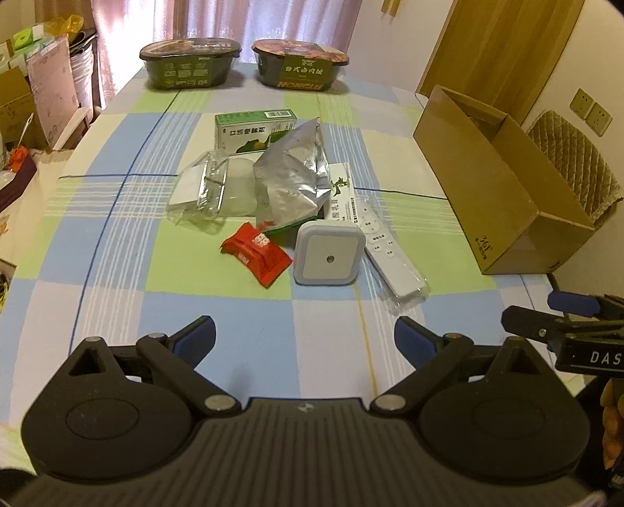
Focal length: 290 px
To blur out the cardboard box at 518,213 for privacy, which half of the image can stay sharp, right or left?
left
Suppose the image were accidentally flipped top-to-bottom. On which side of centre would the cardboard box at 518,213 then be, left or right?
right
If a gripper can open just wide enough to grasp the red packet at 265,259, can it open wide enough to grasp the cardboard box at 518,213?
no
